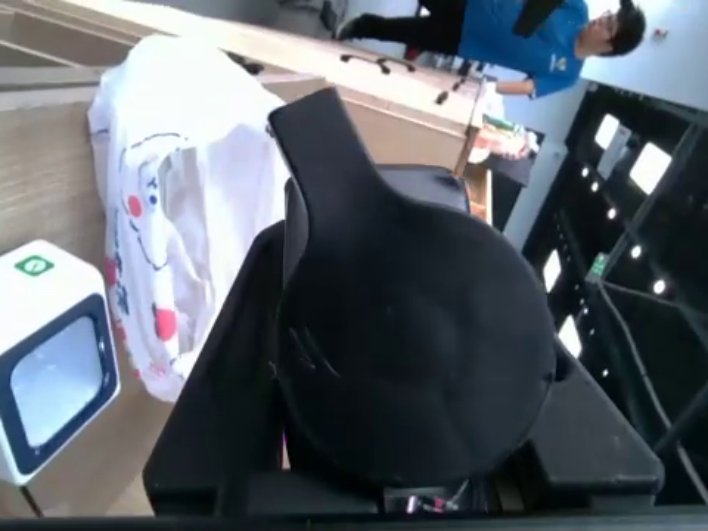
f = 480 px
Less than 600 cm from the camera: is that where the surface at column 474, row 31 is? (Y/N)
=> Y.
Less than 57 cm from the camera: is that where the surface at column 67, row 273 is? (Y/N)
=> Y.
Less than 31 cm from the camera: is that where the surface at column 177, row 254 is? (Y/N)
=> N.
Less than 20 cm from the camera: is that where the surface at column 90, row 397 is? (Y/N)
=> N.
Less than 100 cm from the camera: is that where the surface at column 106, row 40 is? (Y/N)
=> Y.
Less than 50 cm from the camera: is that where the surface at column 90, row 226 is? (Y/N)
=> Y.
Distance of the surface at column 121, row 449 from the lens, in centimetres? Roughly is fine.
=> 55 cm.
